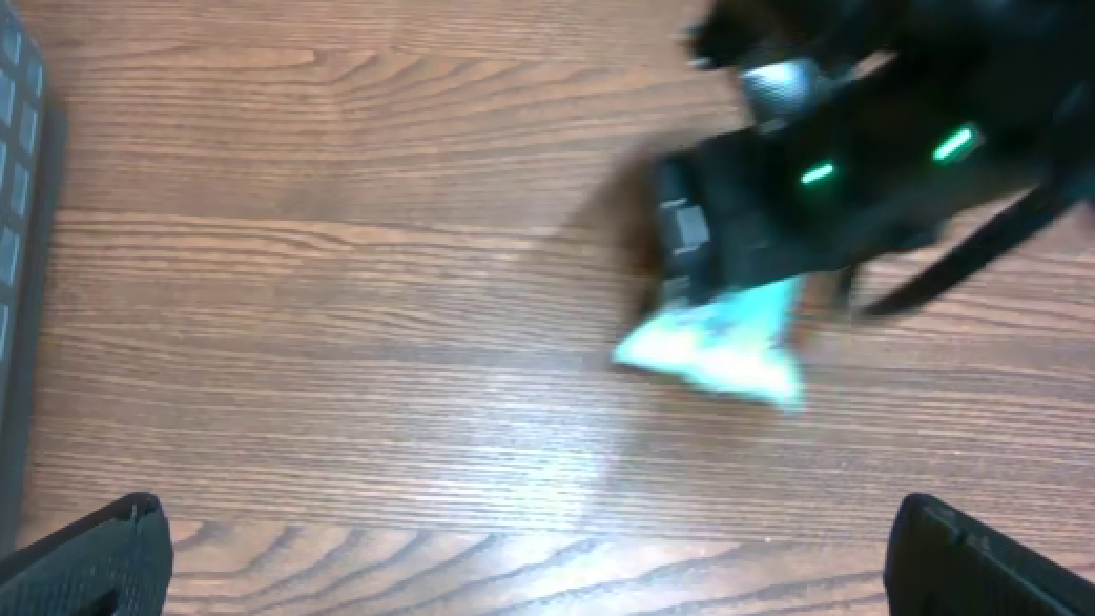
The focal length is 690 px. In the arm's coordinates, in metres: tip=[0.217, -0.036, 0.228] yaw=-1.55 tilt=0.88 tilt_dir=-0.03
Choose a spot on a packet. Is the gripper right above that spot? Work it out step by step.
Packet: pixel (715, 341)
Going straight down, the gripper lands at: (481, 578)
Offset right in the picture ~ 0.111 m
Offset up in the picture ~ 0.107 m
Picture right, in the arm's axes = (cos(yaw), sin(yaw)) = (cos(-1.55), sin(-1.55)) = (0.021, -1.000)
Picture up, in the arm's axes = (-sin(yaw), cos(yaw)) = (1.000, 0.021)
Move = offset right * picture right + offset up * picture up = 0.111 * (0.021, -1.000) + 0.107 * (1.000, 0.021) = (0.109, -0.109) m
Target = tip + move = (0.217, -0.036) + (0.109, -0.109) = (0.326, -0.145) m
Distance to move = sqrt(0.109**2 + (-0.109)**2) = 0.154 m
Lined up (within 0.02 m)? 0.154 >= 0.02, so no
